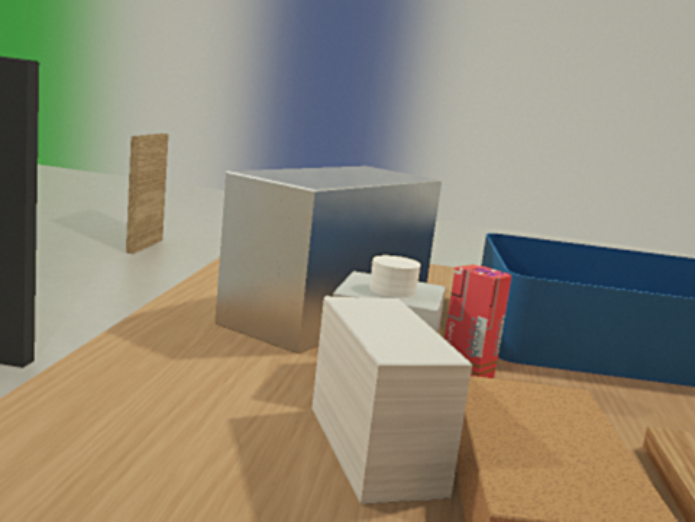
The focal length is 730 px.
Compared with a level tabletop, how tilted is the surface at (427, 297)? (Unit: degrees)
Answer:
0°
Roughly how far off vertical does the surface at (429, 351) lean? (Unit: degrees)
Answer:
90°
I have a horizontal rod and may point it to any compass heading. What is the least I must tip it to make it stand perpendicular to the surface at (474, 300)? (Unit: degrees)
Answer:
0°
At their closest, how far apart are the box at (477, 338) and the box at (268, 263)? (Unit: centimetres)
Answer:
9 cm
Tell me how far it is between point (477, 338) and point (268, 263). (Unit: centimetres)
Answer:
16 cm
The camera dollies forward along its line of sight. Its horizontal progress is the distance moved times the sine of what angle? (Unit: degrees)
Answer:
77°
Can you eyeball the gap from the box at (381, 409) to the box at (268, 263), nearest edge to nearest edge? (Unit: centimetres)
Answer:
9 cm
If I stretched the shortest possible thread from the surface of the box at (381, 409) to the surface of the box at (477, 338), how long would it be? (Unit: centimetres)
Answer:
7 cm
